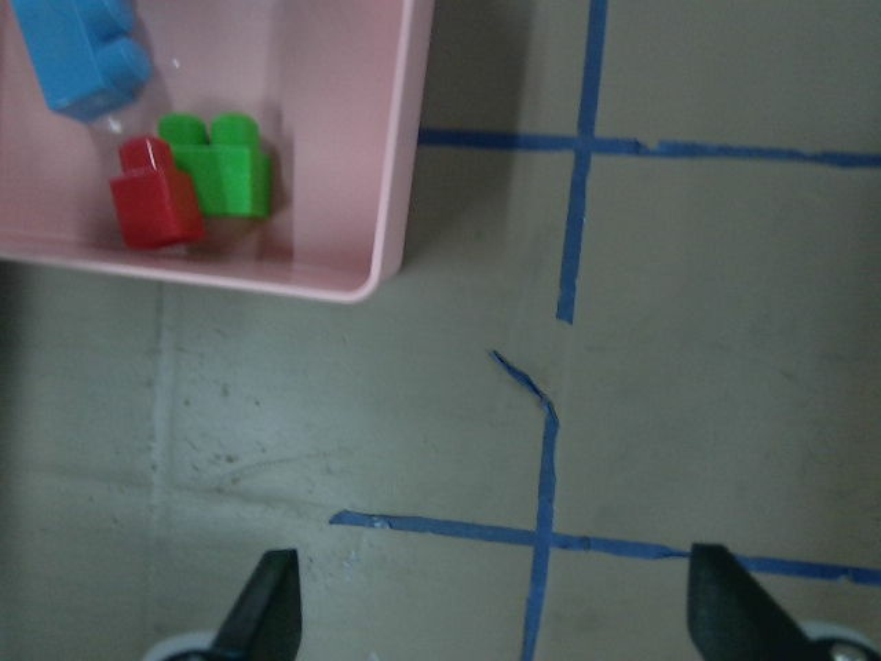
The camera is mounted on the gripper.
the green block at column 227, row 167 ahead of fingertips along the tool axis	8.3 in.
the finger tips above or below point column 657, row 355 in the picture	Below.
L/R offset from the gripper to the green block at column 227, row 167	5.2 in to the left.
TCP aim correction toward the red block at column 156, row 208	6.4 in to the left; 4.0 in up.
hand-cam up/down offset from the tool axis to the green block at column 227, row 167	5.0 in up.
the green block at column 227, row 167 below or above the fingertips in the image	Above.
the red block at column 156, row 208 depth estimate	13.2 in.
